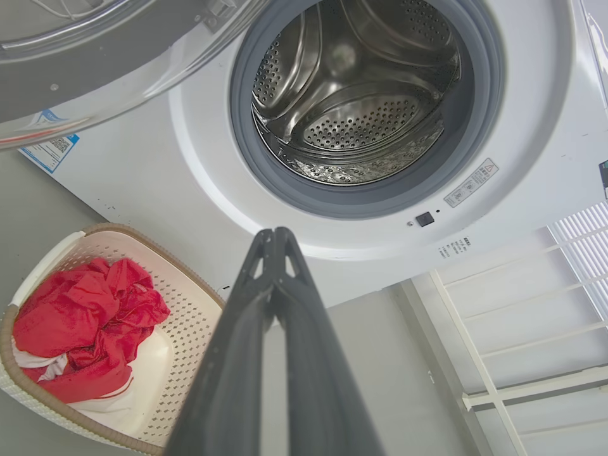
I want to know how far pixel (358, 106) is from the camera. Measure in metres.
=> Close to 0.760m.
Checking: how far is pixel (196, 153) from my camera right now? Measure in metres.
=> That's 0.460m.
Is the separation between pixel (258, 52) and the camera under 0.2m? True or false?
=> False
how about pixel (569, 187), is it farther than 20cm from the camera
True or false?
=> True
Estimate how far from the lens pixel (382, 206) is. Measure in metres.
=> Estimated at 0.503m.
